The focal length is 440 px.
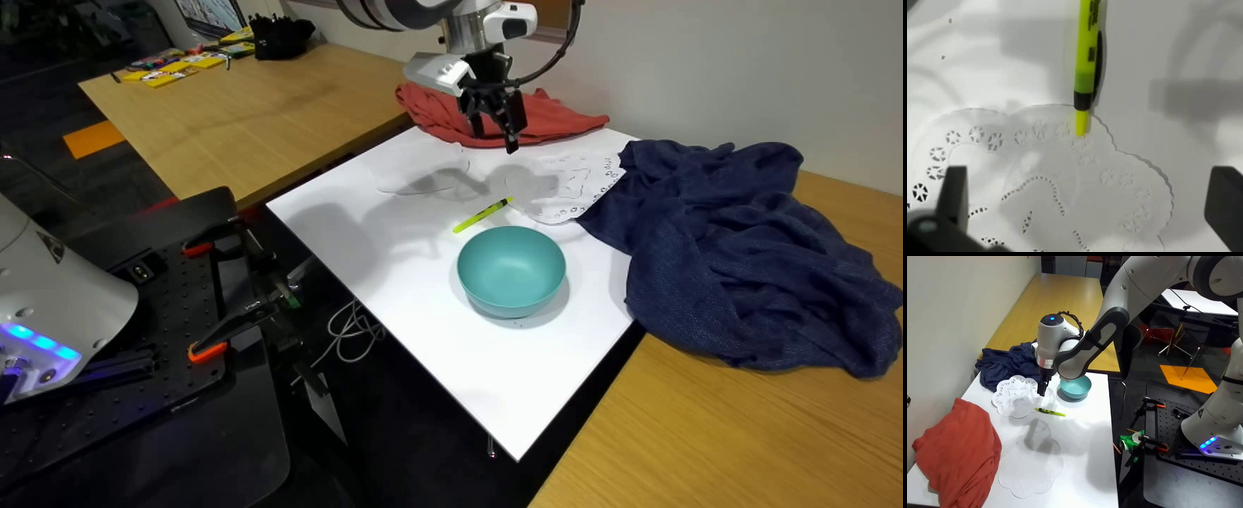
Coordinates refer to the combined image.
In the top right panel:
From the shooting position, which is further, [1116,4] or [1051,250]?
[1051,250]

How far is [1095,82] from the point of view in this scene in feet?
1.040

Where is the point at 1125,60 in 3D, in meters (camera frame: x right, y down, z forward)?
(0.033, -0.044, 0.312)

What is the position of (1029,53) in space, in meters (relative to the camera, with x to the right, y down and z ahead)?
(-0.032, -0.050, 0.303)

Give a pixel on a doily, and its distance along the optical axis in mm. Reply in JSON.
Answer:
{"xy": [1044, 203], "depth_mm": 355}

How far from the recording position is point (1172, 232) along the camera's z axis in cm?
38.0

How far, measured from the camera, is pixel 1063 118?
1.071 ft

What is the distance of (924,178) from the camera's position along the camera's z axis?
12.87 inches

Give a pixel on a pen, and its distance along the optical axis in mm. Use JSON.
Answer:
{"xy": [1091, 22], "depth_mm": 292}

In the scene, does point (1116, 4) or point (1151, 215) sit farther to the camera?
point (1151, 215)

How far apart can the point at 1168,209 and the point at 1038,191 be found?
0.104 m

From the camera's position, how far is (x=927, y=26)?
28.9cm

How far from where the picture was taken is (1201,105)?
0.332m

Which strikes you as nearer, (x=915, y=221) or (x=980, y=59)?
(x=915, y=221)

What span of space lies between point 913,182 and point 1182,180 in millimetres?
207

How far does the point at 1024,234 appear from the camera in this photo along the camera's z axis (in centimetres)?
36.5

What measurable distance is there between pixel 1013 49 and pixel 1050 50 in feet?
0.082

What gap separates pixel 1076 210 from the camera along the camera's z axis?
36.2cm

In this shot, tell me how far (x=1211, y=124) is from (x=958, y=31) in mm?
192
